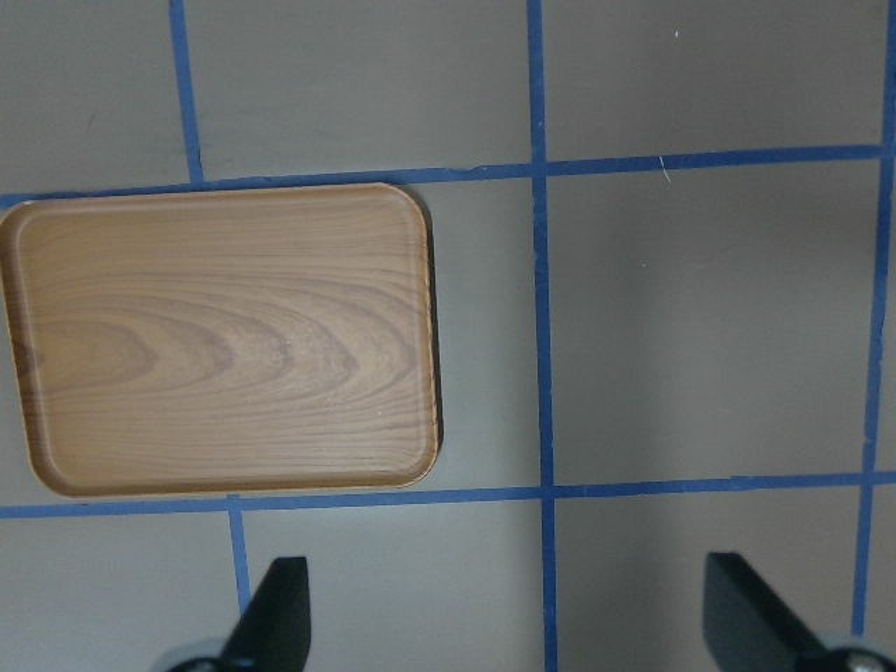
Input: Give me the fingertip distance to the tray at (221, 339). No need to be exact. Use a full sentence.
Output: The gap between the jaw tips and the tray at (221, 339) is about 0.37 meters.
